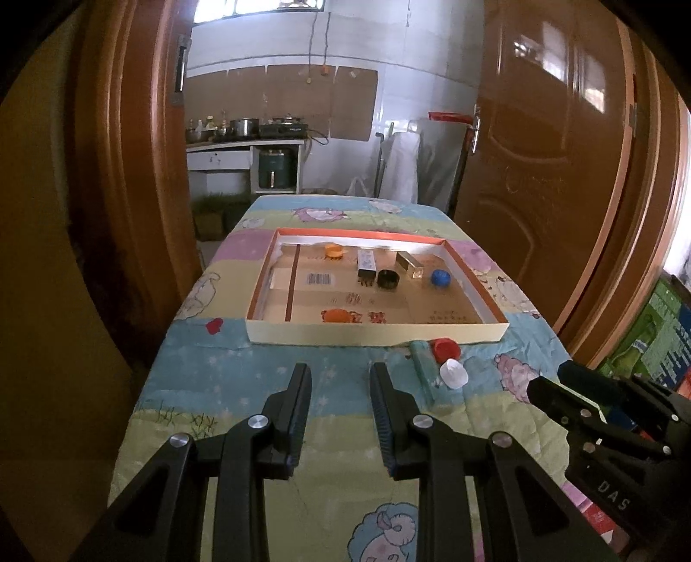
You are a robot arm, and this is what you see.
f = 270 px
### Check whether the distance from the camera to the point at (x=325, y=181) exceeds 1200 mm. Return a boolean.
True

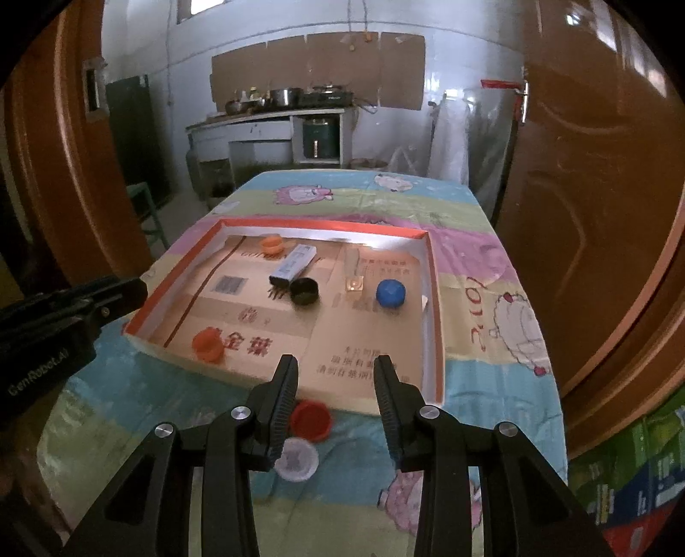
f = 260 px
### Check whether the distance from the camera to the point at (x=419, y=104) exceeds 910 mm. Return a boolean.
True

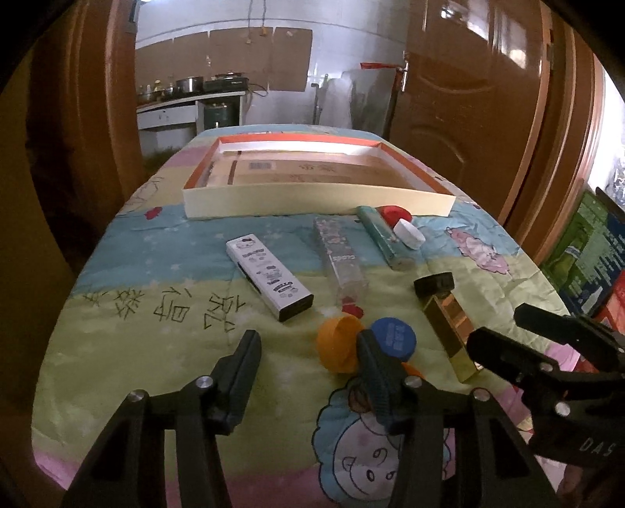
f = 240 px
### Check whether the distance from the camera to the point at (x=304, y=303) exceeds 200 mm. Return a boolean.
False

